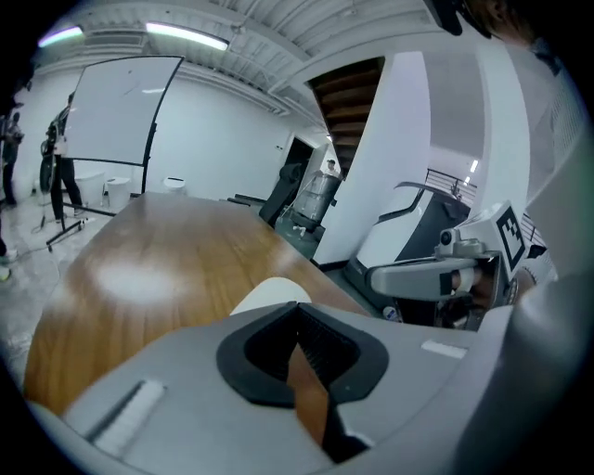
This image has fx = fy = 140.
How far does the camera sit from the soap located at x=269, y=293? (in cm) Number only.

16.8

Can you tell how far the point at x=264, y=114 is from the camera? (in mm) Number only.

2554

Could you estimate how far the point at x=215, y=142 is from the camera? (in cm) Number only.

229.8

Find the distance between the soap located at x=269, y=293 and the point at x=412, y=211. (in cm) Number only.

118.4

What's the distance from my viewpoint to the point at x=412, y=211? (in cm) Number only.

87.5

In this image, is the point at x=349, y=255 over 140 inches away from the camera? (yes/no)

No.

